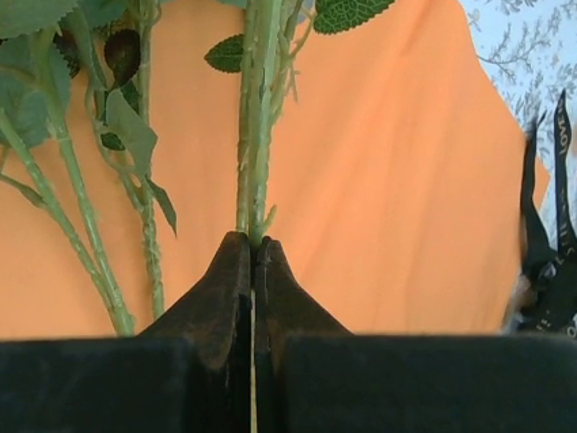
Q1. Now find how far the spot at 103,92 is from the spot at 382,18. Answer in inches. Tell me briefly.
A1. distance from the spot at 382,18 to the spot at 103,92 is roughly 7.5 in

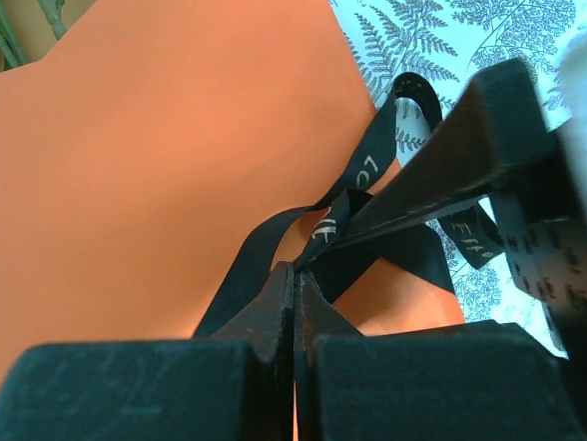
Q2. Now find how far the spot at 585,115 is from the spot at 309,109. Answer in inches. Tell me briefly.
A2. distance from the spot at 309,109 to the spot at 585,115 is roughly 5.1 in

